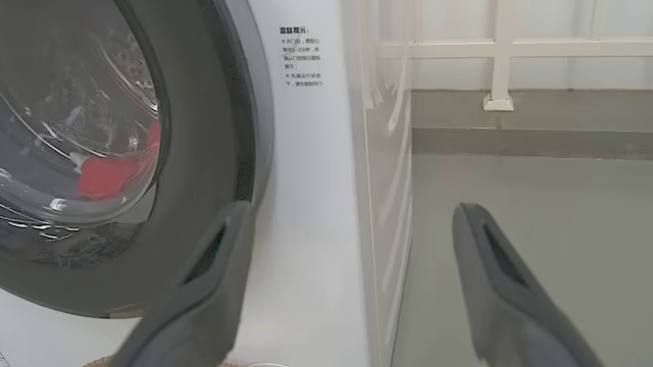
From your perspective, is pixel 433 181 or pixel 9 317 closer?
pixel 9 317

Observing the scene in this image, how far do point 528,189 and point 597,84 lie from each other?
43.9 centimetres

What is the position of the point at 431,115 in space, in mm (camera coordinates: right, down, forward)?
(254, -167, 1215)

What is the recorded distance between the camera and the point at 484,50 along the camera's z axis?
114.4 centimetres

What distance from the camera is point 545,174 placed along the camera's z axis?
41.68 inches

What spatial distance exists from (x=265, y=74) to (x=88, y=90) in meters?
0.255

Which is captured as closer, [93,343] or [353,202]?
[353,202]

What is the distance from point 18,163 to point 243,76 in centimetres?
36.0

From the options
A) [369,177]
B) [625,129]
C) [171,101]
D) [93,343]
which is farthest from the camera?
[625,129]

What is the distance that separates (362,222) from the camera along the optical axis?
454mm

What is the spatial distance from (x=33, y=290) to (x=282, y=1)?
0.419 m

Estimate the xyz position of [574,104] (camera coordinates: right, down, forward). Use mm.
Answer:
(602, -192, 1190)

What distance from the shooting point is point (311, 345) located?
21.11 inches

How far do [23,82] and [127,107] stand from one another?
13.6 centimetres

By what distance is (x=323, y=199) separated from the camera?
435 millimetres

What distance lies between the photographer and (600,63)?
47.52 inches

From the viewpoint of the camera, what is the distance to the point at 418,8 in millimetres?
1170

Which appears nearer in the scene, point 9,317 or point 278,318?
point 278,318

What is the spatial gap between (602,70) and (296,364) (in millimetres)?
1085

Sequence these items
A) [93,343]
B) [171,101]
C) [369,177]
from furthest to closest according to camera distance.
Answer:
1. [93,343]
2. [369,177]
3. [171,101]

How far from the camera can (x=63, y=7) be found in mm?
479

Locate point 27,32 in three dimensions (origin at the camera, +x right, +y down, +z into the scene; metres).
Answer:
(-0.315, -0.159, 0.513)

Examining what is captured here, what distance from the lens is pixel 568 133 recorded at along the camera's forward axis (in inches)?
43.28
